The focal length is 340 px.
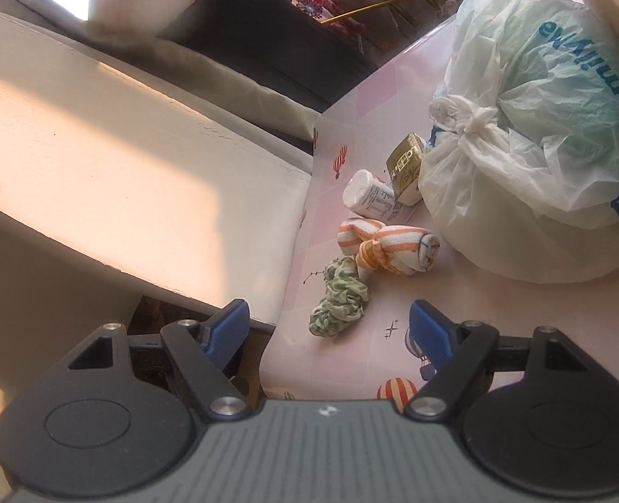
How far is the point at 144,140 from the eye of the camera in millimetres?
469

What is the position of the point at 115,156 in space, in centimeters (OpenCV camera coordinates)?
(-29.5, -13.6, 44.2)

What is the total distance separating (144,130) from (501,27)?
49.8 cm

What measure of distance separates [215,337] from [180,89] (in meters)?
0.563

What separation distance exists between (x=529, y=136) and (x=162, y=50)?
0.604m

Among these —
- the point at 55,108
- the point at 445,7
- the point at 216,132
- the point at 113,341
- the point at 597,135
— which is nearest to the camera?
the point at 113,341

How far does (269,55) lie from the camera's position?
0.702 meters

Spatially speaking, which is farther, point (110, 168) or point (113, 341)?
point (110, 168)

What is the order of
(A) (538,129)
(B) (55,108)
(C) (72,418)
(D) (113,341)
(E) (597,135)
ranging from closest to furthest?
1. (C) (72,418)
2. (D) (113,341)
3. (E) (597,135)
4. (A) (538,129)
5. (B) (55,108)

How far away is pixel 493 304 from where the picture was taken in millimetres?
240

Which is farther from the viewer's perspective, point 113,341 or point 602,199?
point 602,199

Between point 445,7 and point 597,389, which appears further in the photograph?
point 445,7

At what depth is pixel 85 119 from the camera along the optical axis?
417 millimetres

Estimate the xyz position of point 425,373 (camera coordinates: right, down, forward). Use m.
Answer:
(0.097, 0.104, 0.265)

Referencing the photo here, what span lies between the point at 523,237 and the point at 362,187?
0.645ft

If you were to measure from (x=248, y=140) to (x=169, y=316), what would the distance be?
51.1 cm

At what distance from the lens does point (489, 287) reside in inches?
9.79

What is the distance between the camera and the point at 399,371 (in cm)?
29.6

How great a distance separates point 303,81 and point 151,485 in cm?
83.8

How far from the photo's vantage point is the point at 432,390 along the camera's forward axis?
0.062 metres

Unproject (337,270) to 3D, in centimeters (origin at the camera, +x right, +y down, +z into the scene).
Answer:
(3.1, 2.2, 38.5)

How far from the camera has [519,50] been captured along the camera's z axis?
0.562 feet

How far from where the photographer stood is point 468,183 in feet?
0.721
